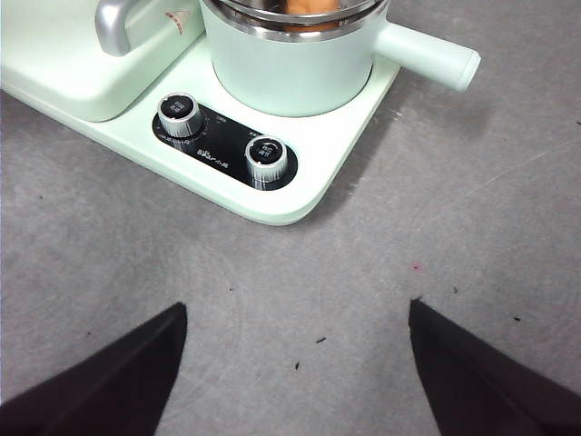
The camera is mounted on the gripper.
closer to camera: the surface at <295, 371> or the surface at <231, 242>?
Answer: surface at <295, 371>
Estimate how far the surface at <132, 96> lies from the surface at <187, 335> in the physical scene. I need it in mm. A rough figure will do.
Answer: 209
Which of these is closer to the viewer: the surface at <8, 153> or the surface at <489, 406>?
Answer: surface at <489, 406>
Can you estimate how far the surface at <295, 371> is from the surface at <231, 242>? I need it in mm. A rough figure will do.
Answer: 122
Tell me if the surface at <187, 335> is nearer to the camera than 750 mm.
Answer: yes
depth of the surface at <32, 343>
I need it in mm. A rough figure will do.
Answer: 321
